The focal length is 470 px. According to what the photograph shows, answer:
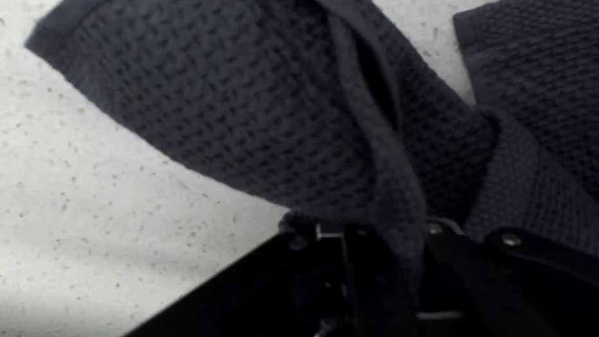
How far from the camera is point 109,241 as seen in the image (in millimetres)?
242

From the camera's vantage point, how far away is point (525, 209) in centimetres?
15.1

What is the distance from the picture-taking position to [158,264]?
25.1 cm

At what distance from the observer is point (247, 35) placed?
0.126 m

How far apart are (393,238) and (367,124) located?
3.1 cm

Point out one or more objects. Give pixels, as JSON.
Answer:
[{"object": "navy cloth", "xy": [231, 88]}]

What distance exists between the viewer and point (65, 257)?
0.247 metres

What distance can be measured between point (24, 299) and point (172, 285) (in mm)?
86

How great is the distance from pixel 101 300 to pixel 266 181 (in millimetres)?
176

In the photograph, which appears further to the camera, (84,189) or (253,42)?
(84,189)

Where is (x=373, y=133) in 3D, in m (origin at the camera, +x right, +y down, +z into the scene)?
(0.020, -0.009, 0.126)

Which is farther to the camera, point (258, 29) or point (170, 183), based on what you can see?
point (170, 183)

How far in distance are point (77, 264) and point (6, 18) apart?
13.0cm

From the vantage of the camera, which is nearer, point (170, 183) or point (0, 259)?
point (170, 183)

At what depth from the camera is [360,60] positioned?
0.434 feet

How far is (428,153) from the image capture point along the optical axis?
0.148 m

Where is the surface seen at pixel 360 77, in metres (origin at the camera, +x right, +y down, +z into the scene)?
(0.017, -0.025, 0.130)

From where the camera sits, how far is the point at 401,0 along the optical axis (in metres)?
0.183
